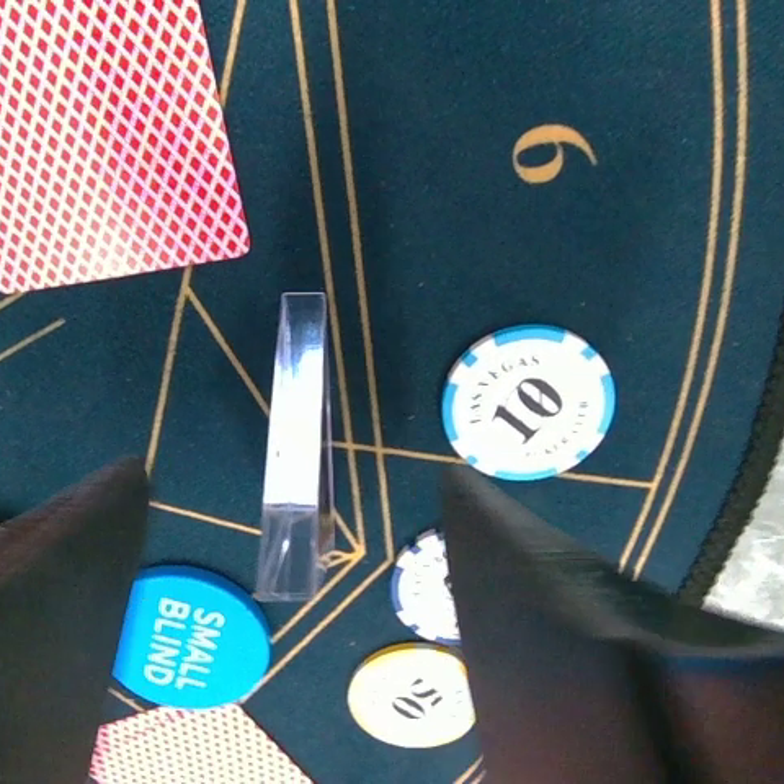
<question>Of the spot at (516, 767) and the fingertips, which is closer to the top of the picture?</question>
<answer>The fingertips</answer>
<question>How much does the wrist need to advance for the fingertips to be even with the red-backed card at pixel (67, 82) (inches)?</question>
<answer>2.5 in</answer>
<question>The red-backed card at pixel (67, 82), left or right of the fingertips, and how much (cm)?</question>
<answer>Left by 4.8 cm</answer>
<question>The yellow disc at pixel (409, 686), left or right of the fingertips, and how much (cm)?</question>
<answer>Right by 3.2 cm</answer>
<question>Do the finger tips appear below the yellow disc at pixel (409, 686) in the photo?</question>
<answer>No</answer>
